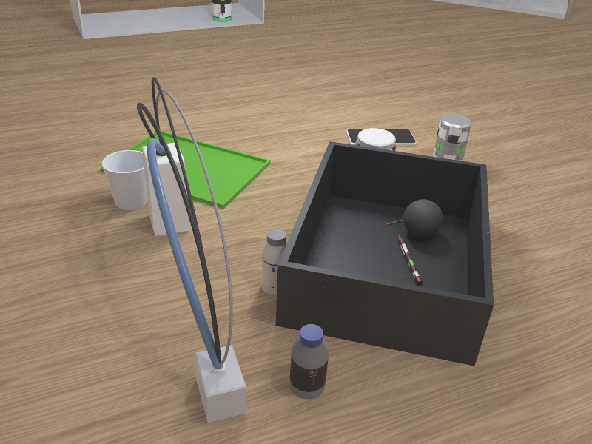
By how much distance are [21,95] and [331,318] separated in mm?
1131

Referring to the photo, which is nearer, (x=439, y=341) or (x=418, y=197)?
(x=439, y=341)

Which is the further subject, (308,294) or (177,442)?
(308,294)

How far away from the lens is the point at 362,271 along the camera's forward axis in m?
1.038

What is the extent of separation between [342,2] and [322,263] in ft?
5.602

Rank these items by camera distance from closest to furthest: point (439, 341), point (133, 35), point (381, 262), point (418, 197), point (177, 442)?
point (177, 442)
point (439, 341)
point (381, 262)
point (418, 197)
point (133, 35)

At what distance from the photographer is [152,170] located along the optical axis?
0.857 metres

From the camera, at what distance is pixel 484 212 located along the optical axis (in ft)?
3.261

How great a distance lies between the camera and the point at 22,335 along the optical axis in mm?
886

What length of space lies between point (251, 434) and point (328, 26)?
1732mm

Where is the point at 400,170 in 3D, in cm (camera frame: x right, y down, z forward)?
(20.3, -10.0, 116.6)

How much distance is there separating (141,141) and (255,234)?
1.409 ft

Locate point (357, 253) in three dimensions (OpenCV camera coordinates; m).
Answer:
(0.110, 0.056, 1.080)

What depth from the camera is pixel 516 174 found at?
135.0cm

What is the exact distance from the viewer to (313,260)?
1.057m

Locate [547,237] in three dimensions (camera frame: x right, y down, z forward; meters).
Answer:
(0.482, 0.029, 1.154)

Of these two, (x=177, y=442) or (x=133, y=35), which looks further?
(x=133, y=35)

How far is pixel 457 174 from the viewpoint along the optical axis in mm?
1142

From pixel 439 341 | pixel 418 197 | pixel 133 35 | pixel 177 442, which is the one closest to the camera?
pixel 177 442

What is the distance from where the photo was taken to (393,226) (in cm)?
115.5

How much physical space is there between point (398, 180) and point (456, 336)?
1.335 ft

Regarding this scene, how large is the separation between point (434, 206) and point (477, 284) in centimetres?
22.4

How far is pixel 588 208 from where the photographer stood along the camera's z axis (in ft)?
4.087
